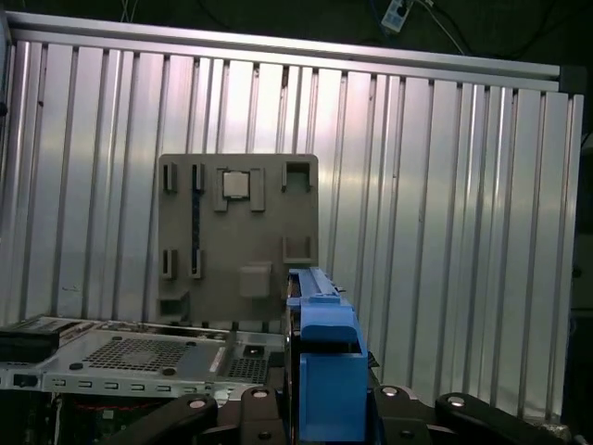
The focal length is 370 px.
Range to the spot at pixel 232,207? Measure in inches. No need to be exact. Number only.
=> 19
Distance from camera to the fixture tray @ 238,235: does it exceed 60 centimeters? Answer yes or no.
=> no
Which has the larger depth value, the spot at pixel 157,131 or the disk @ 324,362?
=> spot at pixel 157,131
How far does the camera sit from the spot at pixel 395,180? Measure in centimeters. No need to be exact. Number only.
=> 50
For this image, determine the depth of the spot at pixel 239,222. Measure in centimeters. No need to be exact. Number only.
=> 48
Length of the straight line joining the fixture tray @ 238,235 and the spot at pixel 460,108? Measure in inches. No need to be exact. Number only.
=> 14
